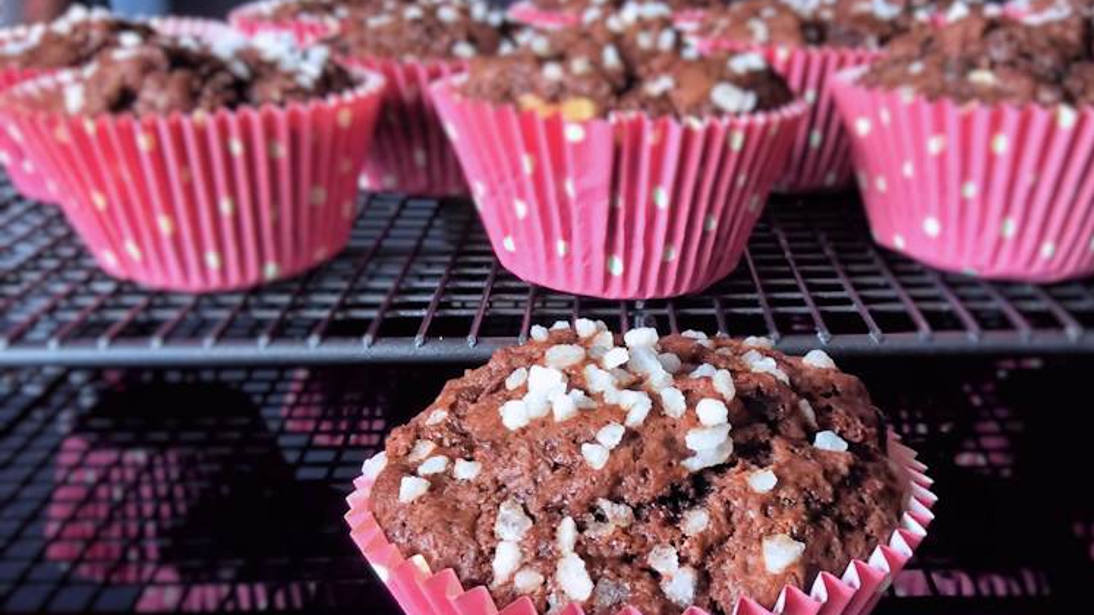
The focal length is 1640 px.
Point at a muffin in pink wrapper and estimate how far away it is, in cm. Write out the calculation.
Position in the image: (633, 567)
Edge pixels: (382, 576), (932, 514)
Apparent size = √((932 - 382)² + (576 - 514)²) = 553 px
Actual size ≈ 7.1 cm
Depth = focal length · actual size / apparent size = 1640 · 7.1 / 553 = 21.1 cm
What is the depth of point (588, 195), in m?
0.278
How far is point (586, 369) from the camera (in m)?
0.217
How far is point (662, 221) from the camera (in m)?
0.281
